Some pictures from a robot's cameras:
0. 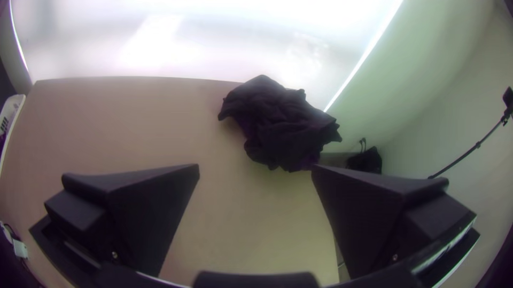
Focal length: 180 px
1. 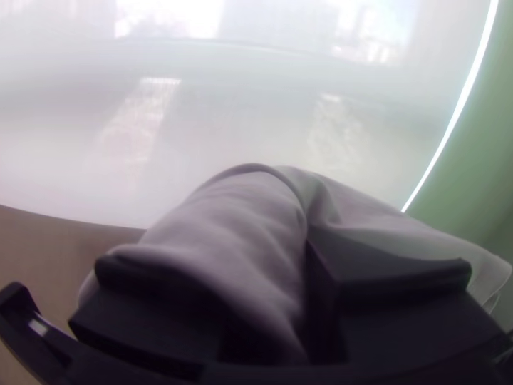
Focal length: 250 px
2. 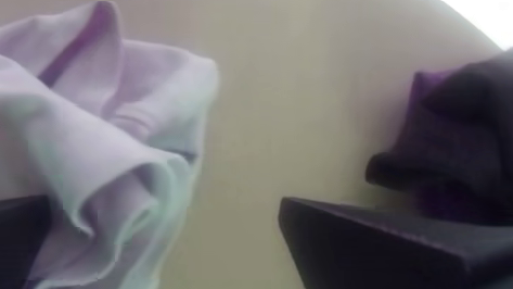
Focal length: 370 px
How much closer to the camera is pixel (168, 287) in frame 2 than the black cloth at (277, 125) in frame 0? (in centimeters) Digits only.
21.9
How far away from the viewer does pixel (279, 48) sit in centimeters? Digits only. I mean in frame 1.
26.6
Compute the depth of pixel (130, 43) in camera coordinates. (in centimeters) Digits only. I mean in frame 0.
49.7
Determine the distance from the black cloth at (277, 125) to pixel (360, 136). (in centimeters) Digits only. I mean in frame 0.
114.1
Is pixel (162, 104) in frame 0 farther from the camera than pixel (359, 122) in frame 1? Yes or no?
yes
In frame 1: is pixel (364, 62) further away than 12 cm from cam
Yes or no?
yes
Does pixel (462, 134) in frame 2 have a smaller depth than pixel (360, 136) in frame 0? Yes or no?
yes
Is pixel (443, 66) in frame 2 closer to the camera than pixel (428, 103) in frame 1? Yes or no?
yes
